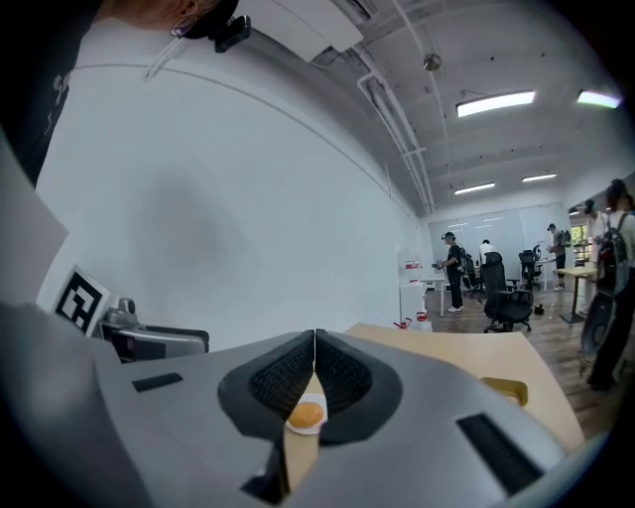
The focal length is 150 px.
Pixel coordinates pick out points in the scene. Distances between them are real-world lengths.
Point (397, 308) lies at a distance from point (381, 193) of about 55.5 inches.
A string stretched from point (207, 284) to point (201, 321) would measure 4.6 inches.
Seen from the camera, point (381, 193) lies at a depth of 65.5 inches.
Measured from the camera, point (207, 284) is 15.6 inches away.
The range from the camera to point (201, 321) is 14.3 inches.
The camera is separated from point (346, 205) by 40.8 inches.
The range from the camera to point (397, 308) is 65.5 inches.
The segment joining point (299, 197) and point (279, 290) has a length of 17.6 inches.
